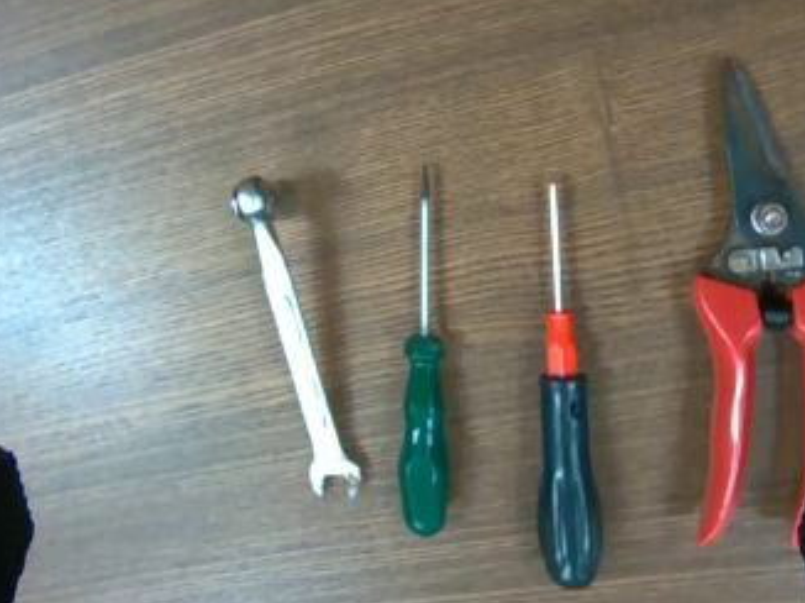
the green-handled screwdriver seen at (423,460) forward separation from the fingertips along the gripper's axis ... 156 mm
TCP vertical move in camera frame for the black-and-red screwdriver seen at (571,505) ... down
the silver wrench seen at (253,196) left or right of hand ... left
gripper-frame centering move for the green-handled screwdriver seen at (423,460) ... right 3 mm / down 139 mm
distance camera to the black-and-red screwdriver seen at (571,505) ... 284 mm
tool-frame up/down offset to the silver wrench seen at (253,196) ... down 49 mm
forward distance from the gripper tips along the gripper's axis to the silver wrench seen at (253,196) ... 191 mm
